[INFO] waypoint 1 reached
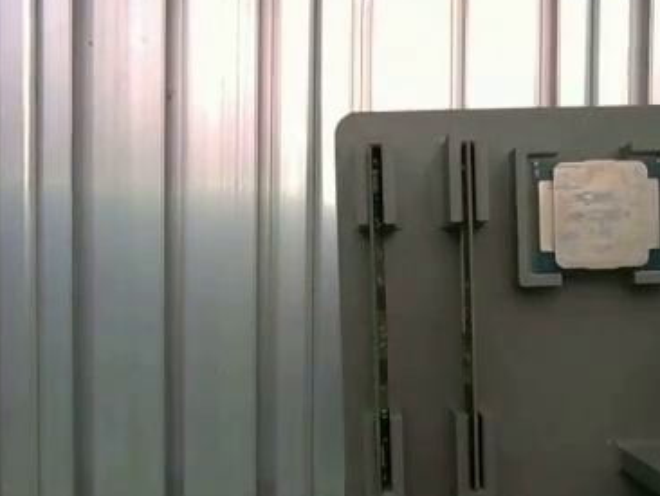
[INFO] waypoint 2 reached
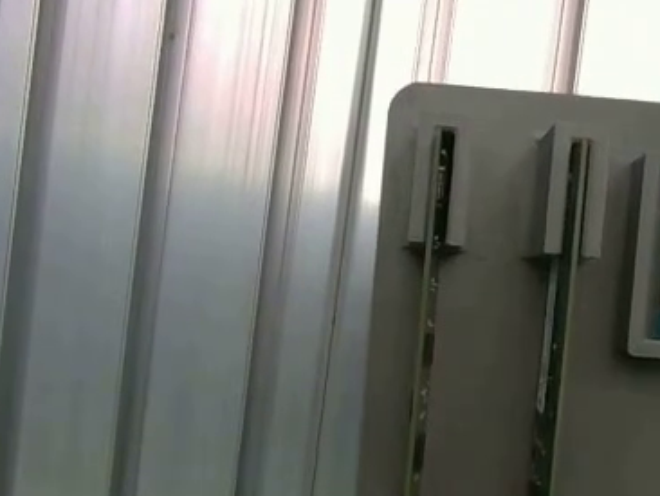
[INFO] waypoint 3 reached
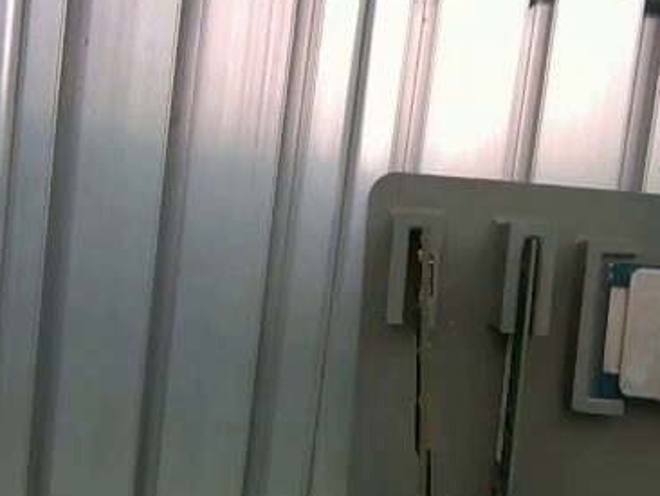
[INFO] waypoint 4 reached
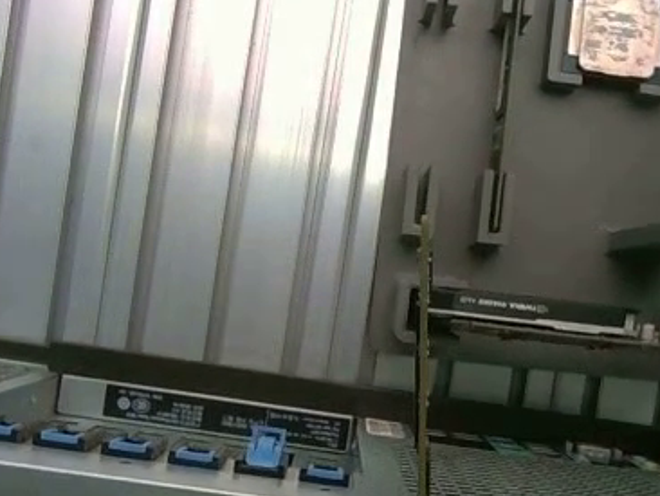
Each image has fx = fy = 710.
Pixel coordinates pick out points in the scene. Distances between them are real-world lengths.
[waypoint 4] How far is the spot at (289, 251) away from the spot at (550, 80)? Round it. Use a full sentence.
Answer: The real-world distance between the spot at (289, 251) and the spot at (550, 80) is approximately 15 cm.
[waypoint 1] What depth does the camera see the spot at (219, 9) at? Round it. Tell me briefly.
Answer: The camera depth at the spot at (219, 9) is 32 cm.
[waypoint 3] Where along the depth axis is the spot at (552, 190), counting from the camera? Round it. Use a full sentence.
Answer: In camera coordinates, the spot at (552, 190) has a depth of 24 cm.
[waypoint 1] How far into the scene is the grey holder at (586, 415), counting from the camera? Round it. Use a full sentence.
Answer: The grey holder at (586, 415) is at a depth of 29 cm.
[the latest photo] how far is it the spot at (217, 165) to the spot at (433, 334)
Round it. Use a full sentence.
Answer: Taking depth into account, the spot at (217, 165) and the spot at (433, 334) are 14 cm apart.
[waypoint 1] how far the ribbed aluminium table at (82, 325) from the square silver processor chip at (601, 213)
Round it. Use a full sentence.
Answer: The distance of the ribbed aluminium table at (82, 325) from the square silver processor chip at (601, 213) is about 22 cm.
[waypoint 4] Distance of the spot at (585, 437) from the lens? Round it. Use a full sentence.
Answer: The estimated depth of the spot at (585, 437) from the camera is 34 cm.
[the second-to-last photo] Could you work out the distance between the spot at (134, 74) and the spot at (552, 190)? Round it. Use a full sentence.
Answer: A string stretched from the spot at (134, 74) to the spot at (552, 190) would measure 15 cm.
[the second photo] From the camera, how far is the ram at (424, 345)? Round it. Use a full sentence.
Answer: Relative to the camera, the ram at (424, 345) sits at a depth of 19 cm.
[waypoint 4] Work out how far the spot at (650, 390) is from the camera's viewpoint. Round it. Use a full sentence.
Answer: In camera coordinates, the spot at (650, 390) has a depth of 36 cm.
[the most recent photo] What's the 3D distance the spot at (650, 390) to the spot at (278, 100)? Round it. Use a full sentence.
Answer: The direct distance between the spot at (650, 390) and the spot at (278, 100) works out to 25 cm.
